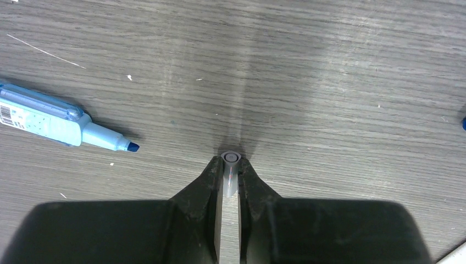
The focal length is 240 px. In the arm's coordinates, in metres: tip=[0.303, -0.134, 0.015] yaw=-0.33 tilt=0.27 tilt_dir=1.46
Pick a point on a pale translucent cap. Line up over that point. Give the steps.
Pale translucent cap: pixel (231, 158)
Spot straight below the gripper: (229, 158)
Error right in the picture ≈ 0.001 m
Error up in the picture ≈ 0.006 m
Picture right, in the arm's axes = (cos(yaw), sin(yaw)) = (cos(-0.33), sin(-0.33)) = (0.946, -0.324)
Picture up, in the arm's axes = (-sin(yaw), cos(yaw)) = (0.324, 0.946)
Move = error right × picture right + error up × picture up = 0.001 × (0.946, -0.324) + 0.006 × (0.324, 0.946) = (0.003, 0.005) m
Goal = tip + move = (0.303, -0.134) + (0.003, 0.005) = (0.306, -0.129) m
Distance to move = √(0.003² + 0.005²) = 0.006 m
Already lined up (within 0.02 m)? 0.006 < 0.02, so yes
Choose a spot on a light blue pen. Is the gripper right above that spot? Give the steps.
Light blue pen: pixel (44, 116)
Spot straight below the gripper: (229, 158)
Error right in the picture ≈ -0.101 m
Error up in the picture ≈ 0.034 m
Picture right, in the arm's axes = (cos(yaw), sin(yaw)) = (cos(-0.33), sin(-0.33)) = (0.946, -0.324)
Picture up, in the arm's axes = (-sin(yaw), cos(yaw)) = (0.324, 0.946)
Move = error right × picture right + error up × picture up = -0.101 × (0.946, -0.324) + 0.034 × (0.324, 0.946) = (-0.085, 0.065) m
Goal = tip + move = (0.303, -0.134) + (-0.085, 0.065) = (0.218, -0.069) m
Distance to move = √((-0.085)² + 0.065²) = 0.107 m
Lined up (within 0.02 m)? 0.107 ≥ 0.02, so no
